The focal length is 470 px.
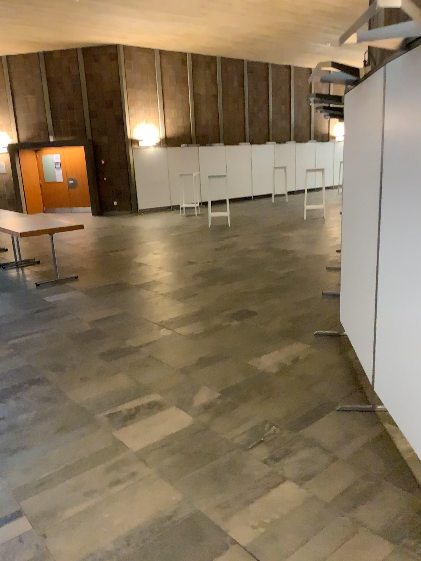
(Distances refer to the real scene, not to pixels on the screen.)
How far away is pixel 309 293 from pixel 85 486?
325 cm

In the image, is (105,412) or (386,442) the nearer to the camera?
(386,442)

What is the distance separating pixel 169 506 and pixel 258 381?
128 cm

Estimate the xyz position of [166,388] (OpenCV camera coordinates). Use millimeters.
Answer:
(-296, 783, 3209)

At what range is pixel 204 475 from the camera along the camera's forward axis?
2.30 meters

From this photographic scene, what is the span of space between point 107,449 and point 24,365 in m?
1.47

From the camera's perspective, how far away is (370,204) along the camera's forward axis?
298 cm

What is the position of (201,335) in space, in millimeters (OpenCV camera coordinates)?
(-69, 534, 4078)

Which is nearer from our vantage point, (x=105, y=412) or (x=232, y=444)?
(x=232, y=444)

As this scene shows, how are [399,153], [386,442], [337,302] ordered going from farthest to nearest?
1. [337,302]
2. [386,442]
3. [399,153]

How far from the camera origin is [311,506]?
2064 mm

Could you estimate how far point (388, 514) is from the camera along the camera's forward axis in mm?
1993

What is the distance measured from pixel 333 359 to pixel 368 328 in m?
0.67

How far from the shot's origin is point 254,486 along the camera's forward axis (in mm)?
2211

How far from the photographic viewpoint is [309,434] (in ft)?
8.50

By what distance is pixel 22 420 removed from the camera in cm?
286

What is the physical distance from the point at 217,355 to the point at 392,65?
235 centimetres

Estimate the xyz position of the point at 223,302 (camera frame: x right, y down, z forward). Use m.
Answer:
(0.15, 0.29, 4.85)

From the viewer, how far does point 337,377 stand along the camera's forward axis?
3256mm

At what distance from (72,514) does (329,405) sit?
159cm

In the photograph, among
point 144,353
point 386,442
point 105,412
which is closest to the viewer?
point 386,442

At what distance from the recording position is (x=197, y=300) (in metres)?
4.96
